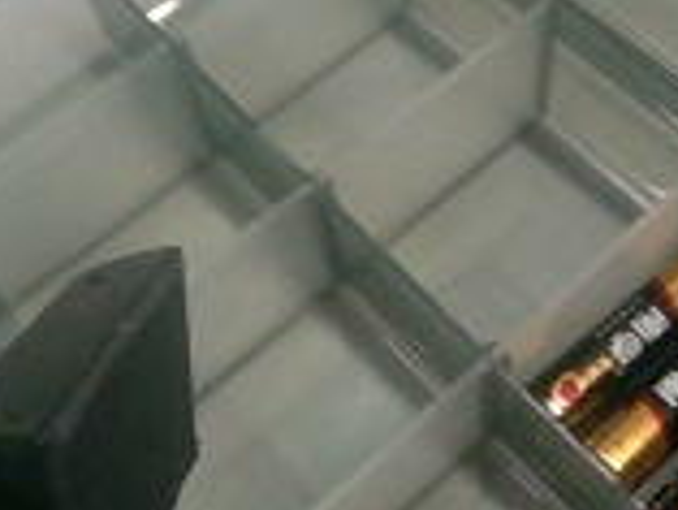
[request] Estimate the distance between the camera and the batteries seen at (667,382). Measure in centimeters.
[reply] Roughly 17.9 cm
[request] Estimate the distance between the camera and pixel (675,58). Measure in centimeters.
[reply] Roughly 22.8 cm
[request] Estimate the distance between the camera and pixel (118,157). Measure in centimeters.
[reply] Roughly 21.5 cm
[request] Estimate the distance between the camera and pixel (585,213). Measure in centimeters.
[reply] Roughly 21.4 cm
[request] Estimate the distance between the camera and pixel (511,45). Measure in centimeters.
[reply] Roughly 19.3 cm
[request] Estimate the distance between the camera and pixel (580,183). Measure in centimeters.
[reply] Roughly 21.8 cm
